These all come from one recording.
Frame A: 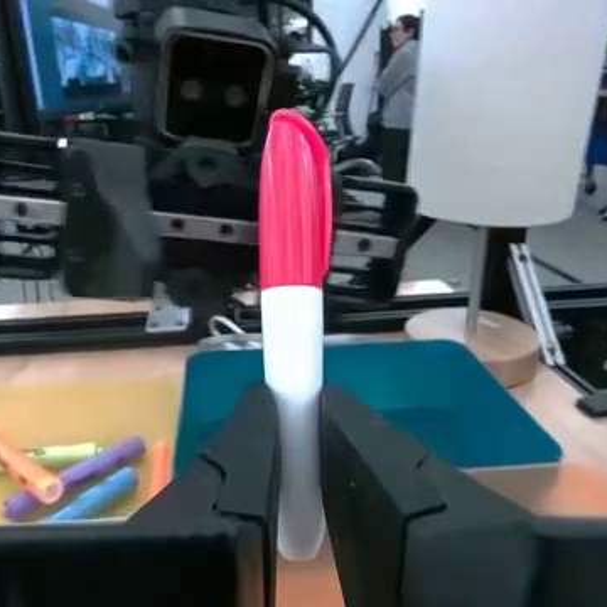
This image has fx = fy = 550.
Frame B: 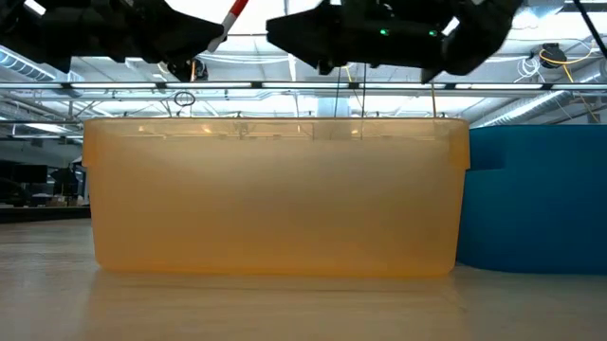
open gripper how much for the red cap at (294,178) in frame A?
14 mm
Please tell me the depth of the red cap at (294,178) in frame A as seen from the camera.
100 mm
